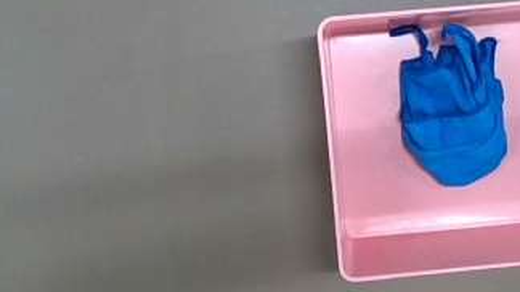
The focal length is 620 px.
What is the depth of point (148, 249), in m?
0.668
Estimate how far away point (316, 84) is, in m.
0.643
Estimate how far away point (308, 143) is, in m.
0.652
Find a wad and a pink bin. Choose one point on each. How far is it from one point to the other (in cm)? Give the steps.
Wad: pixel (453, 124), depth ~ 62.0 cm
Pink bin: pixel (514, 249), depth ~ 60.2 cm
Difference across the image ~ 13.4 cm
Depth difference = 62.0 - 60.2 = 1.8 cm
Distance = sqrt(difference across the image**2 + depth difference**2) = sqrt(13.4**2 + 1.8**2) = 13.5 cm
